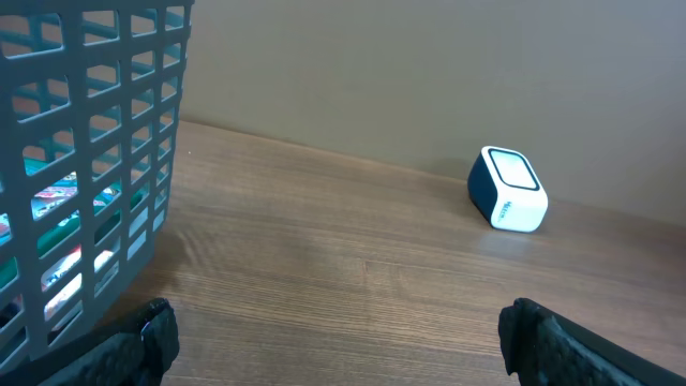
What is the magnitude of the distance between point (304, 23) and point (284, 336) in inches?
17.65

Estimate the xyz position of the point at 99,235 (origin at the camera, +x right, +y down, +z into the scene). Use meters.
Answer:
(-0.161, 0.027, 0.227)

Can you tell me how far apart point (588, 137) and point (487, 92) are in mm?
221

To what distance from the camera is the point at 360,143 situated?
63.1 cm

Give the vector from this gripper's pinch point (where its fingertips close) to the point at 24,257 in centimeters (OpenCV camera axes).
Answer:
(-14.2, -0.5, 5.9)

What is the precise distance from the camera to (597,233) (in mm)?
597

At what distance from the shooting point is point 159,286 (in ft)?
0.986

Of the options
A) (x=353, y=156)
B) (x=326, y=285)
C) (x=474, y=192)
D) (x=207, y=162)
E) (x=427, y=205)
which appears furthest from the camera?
(x=353, y=156)

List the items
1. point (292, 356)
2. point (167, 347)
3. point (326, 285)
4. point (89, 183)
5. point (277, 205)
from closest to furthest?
1. point (167, 347)
2. point (89, 183)
3. point (292, 356)
4. point (326, 285)
5. point (277, 205)

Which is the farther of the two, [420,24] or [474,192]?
[474,192]

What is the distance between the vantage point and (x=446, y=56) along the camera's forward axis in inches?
21.83

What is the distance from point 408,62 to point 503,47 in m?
0.150

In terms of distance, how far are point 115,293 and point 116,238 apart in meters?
0.055

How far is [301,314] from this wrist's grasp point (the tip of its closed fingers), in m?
0.231

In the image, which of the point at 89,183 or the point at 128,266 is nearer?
the point at 89,183

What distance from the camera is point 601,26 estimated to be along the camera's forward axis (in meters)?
0.532

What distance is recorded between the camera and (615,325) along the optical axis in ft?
1.300

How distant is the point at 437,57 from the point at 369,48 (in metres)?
0.111

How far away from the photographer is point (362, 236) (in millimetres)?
432

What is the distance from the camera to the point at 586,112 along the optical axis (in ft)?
1.981

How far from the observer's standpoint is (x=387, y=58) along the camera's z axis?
55.6 cm

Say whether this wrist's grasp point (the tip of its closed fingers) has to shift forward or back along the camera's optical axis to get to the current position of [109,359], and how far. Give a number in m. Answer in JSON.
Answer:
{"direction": "back", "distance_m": 0.025}

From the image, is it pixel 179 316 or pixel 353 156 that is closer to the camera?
pixel 179 316

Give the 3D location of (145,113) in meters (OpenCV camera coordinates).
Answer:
(-0.132, -0.054, 0.230)

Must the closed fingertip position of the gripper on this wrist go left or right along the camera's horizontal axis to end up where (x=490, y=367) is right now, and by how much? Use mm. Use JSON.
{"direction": "right", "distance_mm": 131}

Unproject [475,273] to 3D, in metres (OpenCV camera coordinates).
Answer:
(0.159, 0.097, 0.420)

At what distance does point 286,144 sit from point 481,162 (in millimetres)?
328
